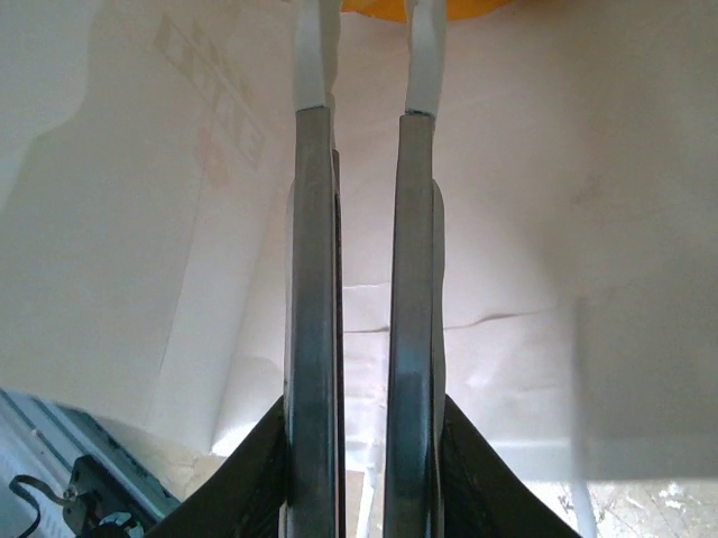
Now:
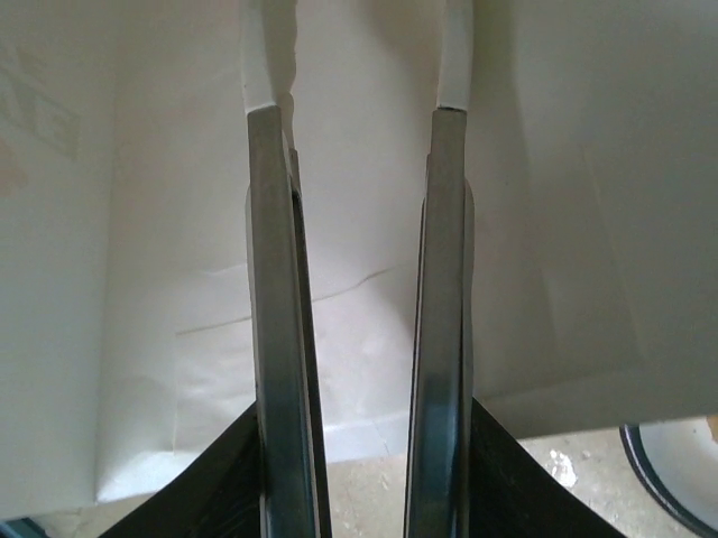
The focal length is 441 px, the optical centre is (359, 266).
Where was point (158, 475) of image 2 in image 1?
hidden
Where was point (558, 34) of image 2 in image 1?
[679, 62]
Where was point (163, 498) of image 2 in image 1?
on the gripper
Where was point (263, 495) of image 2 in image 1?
on the gripper
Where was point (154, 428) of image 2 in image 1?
[276, 390]
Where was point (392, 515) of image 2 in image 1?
hidden
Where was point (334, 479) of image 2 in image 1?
hidden
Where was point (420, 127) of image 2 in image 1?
[547, 137]
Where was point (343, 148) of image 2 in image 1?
[475, 154]
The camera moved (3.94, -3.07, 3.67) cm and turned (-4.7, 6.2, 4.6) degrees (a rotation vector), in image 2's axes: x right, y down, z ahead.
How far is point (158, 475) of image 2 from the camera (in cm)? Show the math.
Match in image 1: hidden, so can't triangulate
Estimated depth ~ 25.7 cm
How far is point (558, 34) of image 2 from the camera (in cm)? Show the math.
Match in image 1: (679, 62)
Lens distortion: small
Without the rotation = (679, 62) rotated by (4.7, -6.2, -4.6) degrees = (605, 9)
Shift in x = 605 - 558 = 47 px
Pixels from centre = 605 - 359 = 246 px
Depth = (focal length * move right - pixels from centre * move ahead) / shift = (441 * 3.94 - 246 * 3.67) / 47 = (1737.54 - 902.82) / 47 = 834.72 / 47 = 17.8 cm
